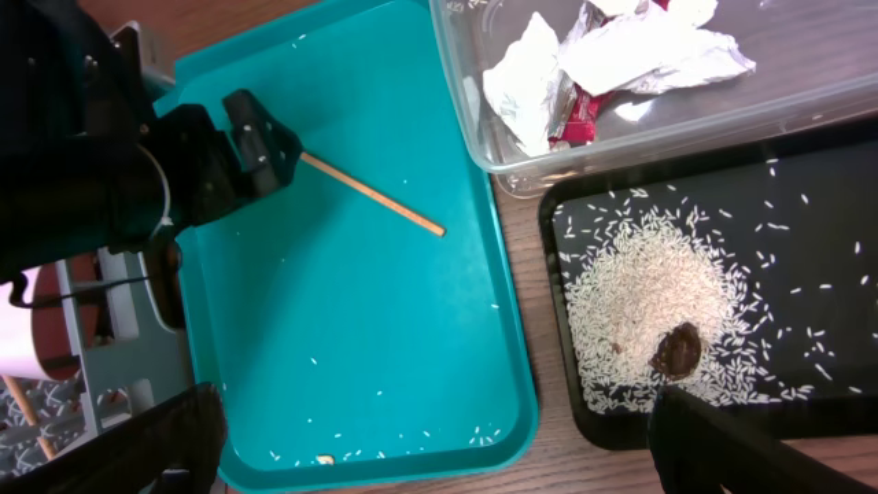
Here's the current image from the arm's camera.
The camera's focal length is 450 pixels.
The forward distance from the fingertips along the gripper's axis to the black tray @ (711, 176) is 0.240 m.
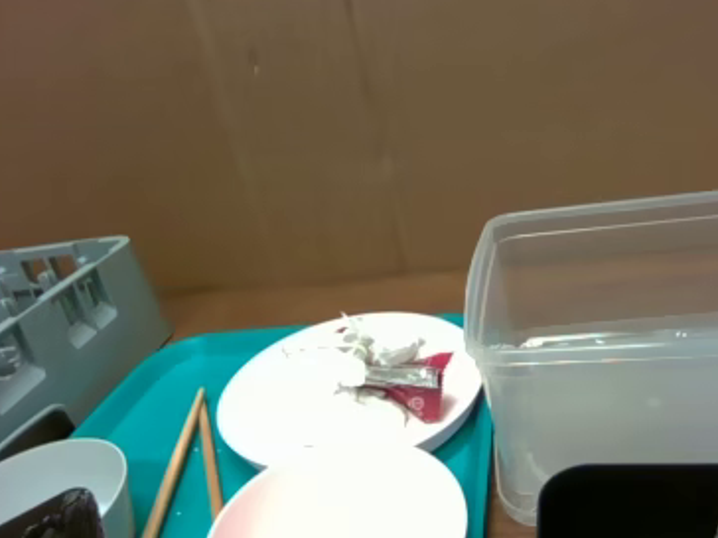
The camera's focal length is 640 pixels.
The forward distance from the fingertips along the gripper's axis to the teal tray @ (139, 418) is 0.329 m.
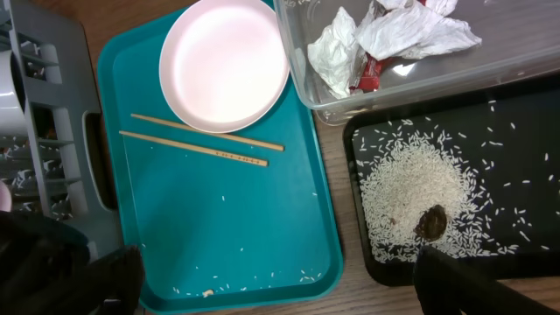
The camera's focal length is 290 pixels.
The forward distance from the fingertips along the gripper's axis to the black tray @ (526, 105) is 0.226 m.
